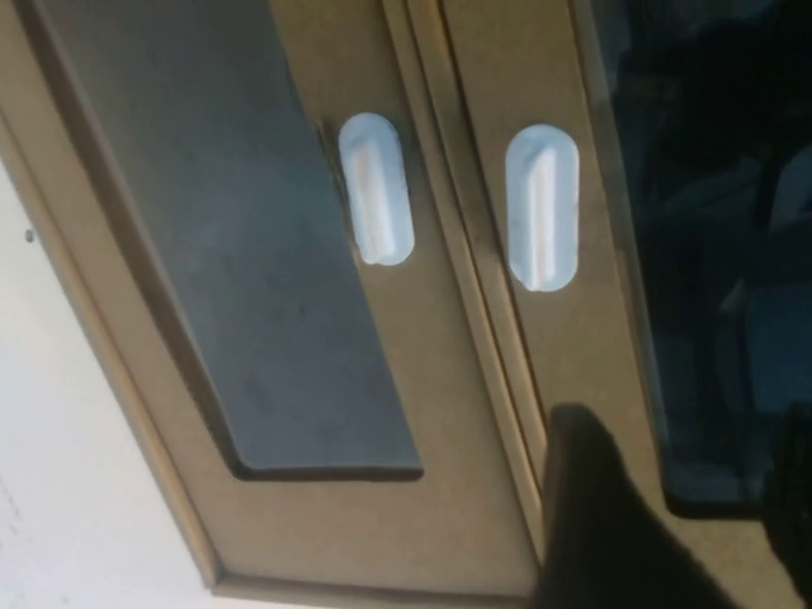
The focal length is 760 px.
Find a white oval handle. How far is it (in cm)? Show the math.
Position in the image: (542, 155)
Opposite edges: (542, 124), (542, 291)
Size in pixels = 291 - 124 = 167 px
Actual size ~ 3.7 cm
Distance from the camera = focal length * actual size / size in pixels = 760 * 3.7 / 167 = 16.8 cm
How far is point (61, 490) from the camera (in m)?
0.247
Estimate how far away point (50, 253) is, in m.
0.252
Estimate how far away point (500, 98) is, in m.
0.161
